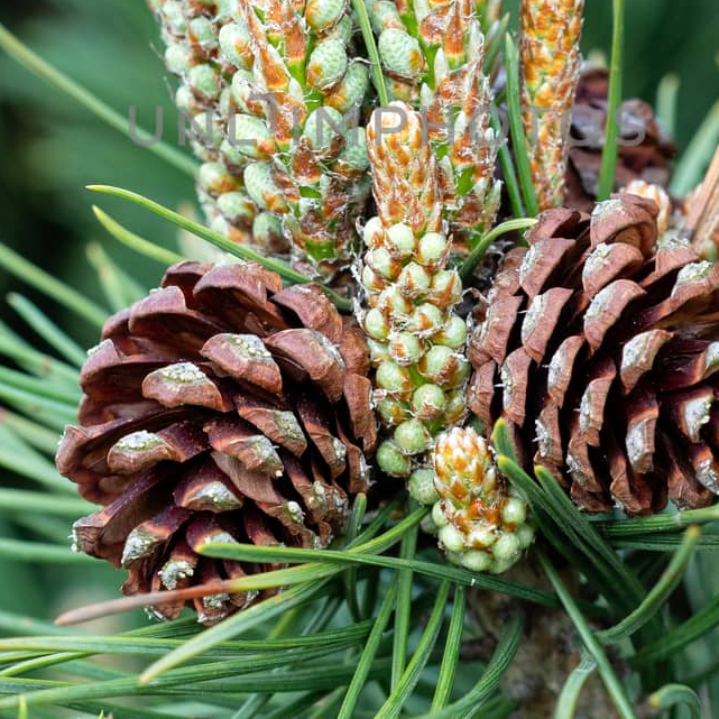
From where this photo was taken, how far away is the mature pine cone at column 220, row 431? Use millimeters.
264 mm
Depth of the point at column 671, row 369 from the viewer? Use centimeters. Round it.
26 cm
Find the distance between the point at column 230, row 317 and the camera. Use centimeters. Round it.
27 cm
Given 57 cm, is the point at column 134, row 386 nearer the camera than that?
yes
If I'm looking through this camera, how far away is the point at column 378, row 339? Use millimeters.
271 mm
